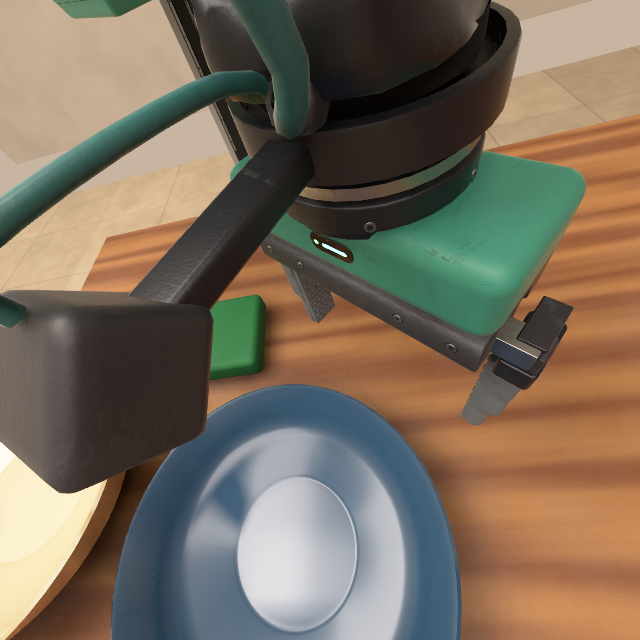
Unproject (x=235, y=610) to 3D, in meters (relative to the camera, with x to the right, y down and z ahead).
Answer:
(-0.052, 0.178, 0.193)

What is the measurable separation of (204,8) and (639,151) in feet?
1.596

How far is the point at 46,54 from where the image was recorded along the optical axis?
246.4cm

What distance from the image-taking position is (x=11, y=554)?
243 mm

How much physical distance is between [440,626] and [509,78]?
0.695 ft

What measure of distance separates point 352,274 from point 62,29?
11.999 feet

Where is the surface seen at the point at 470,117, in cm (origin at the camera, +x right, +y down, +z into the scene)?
(3.0, -4.0, 6.3)

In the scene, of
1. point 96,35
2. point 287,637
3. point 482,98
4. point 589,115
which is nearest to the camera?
point 482,98

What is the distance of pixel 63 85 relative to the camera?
2633mm

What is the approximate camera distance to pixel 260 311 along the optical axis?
0.308m

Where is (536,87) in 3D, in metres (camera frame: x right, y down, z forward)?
(1.302, -1.398, 1.894)

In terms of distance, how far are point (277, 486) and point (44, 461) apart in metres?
0.217

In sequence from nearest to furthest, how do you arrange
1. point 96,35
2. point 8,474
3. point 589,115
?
point 8,474 < point 589,115 < point 96,35

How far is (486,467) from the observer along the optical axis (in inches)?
8.41

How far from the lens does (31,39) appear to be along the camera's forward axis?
238.8cm

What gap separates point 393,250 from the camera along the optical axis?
86 millimetres

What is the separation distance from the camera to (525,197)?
0.262ft

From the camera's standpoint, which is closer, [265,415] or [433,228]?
[433,228]

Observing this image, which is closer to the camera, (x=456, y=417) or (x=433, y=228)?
(x=433, y=228)

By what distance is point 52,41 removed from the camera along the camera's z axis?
2.403m

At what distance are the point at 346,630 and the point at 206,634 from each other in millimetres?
83

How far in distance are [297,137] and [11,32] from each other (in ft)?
12.690

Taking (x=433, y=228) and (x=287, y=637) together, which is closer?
(x=433, y=228)
